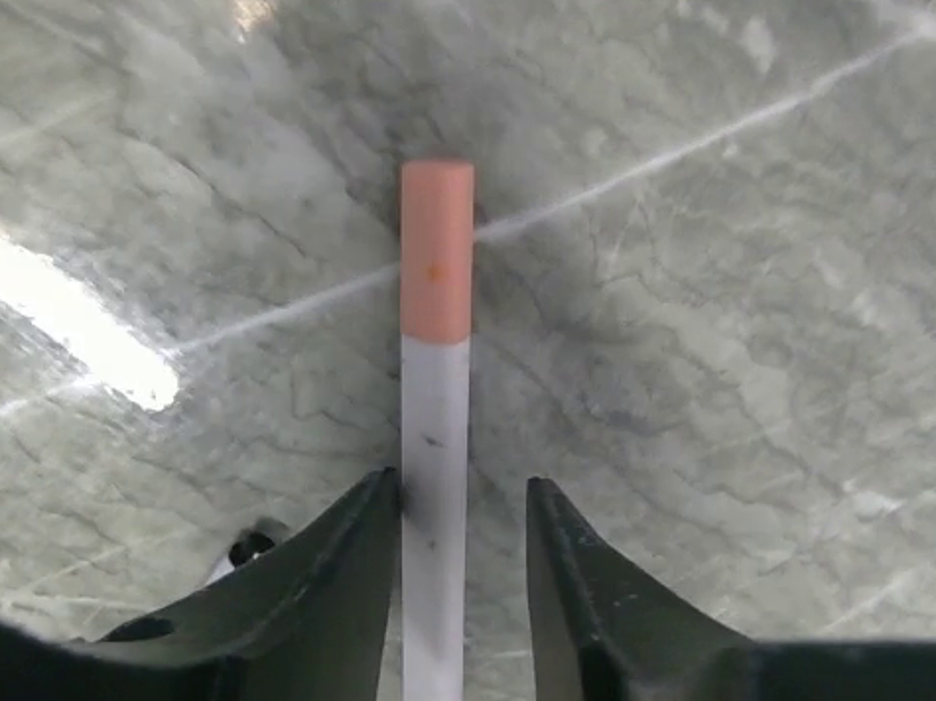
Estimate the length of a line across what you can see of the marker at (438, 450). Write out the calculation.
Actual span ≈ 1.2 cm
Edges: (402, 450), (466, 450)
Span in the image = 466 − 402 = 64 px
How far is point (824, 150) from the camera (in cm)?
14.6
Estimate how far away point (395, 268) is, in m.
0.140
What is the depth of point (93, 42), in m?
0.119
